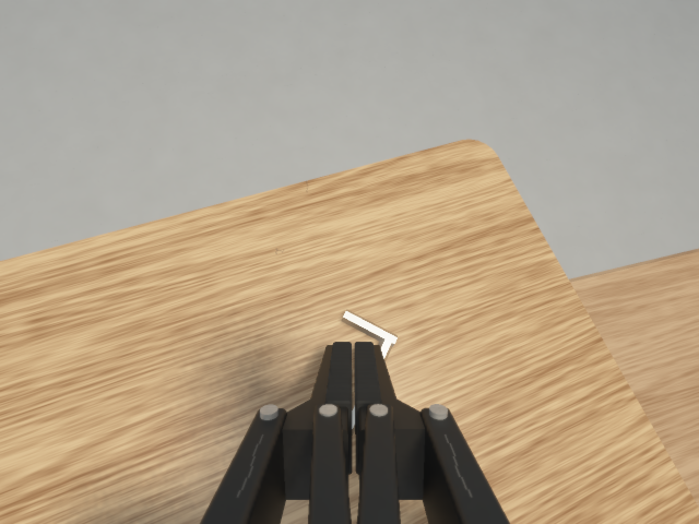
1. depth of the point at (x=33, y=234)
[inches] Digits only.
40.1
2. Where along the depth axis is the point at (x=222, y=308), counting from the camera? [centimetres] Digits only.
16.2
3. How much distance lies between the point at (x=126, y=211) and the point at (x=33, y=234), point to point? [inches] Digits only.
9.7
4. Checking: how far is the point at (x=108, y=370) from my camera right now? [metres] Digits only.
0.148
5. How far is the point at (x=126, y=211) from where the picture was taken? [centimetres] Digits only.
107.2
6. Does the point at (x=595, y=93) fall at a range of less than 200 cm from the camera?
yes
